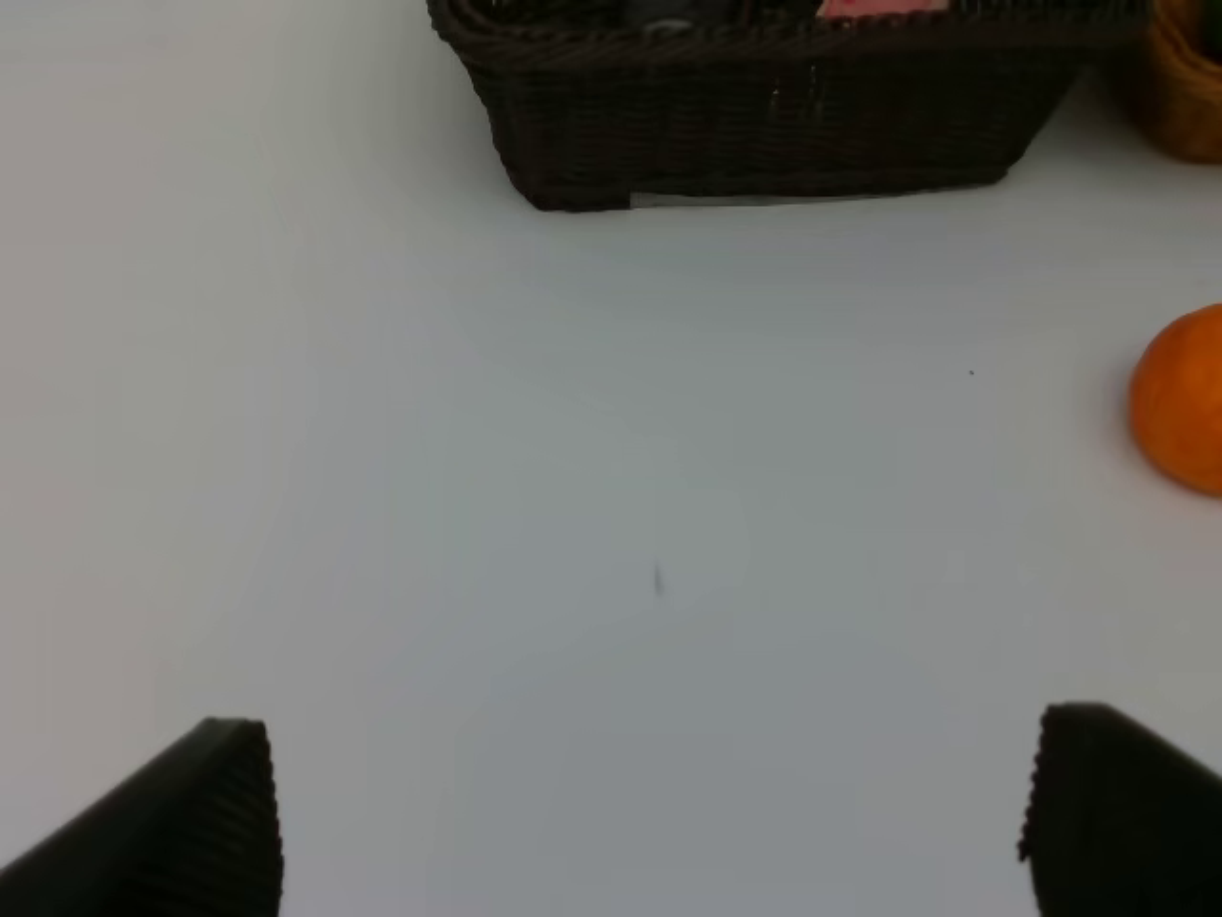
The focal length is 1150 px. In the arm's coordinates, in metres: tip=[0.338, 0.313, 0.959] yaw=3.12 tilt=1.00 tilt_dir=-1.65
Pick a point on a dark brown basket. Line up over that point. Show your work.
Dark brown basket: at (608, 113)
Spot straight below the gripper: below the picture
Error right in the picture: about 0.011 m
Error up in the picture: about 0.351 m
Picture right, in the arm's axes = (cos(yaw), sin(yaw)) = (cos(3.12), sin(3.12)) = (-1.000, 0.022)
Picture up, in the arm's axes = (-sin(yaw), cos(yaw)) = (-0.022, -1.000)
Move = error right * picture right + error up * picture up = 0.011 * (-1.000, 0.022) + 0.351 * (-0.022, -1.000) = (-0.019, -0.351) m
Goal = tip + move = (0.338, 0.313) + (-0.019, -0.351) = (0.319, -0.038) m
Length of the move = sqrt((-0.019)^2 + (-0.351)^2) = 0.352 m
Lined up to begin with (within 0.02 m)? 0.352 >= 0.02, so no
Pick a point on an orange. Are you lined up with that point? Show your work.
Orange: at (1177, 377)
Spot straight below the gripper: below the picture
Error right in the picture: about 0.230 m
Error up in the picture: about 0.232 m
Picture right, in the arm's axes = (cos(yaw), sin(yaw)) = (cos(3.12), sin(3.12)) = (-1.000, 0.022)
Picture up, in the arm's axes = (-sin(yaw), cos(yaw)) = (-0.022, -1.000)
Move = error right * picture right + error up * picture up = 0.230 * (-1.000, 0.022) + 0.232 * (-0.022, -1.000) = (-0.235, -0.227) m
Goal = tip + move = (0.338, 0.313) + (-0.235, -0.227) = (0.103, 0.086) m
Length of the move = sqrt((-0.235)^2 + (-0.227)^2) = 0.327 m
Lined up (within 0.02 m)? 0.327 >= 0.02, so no
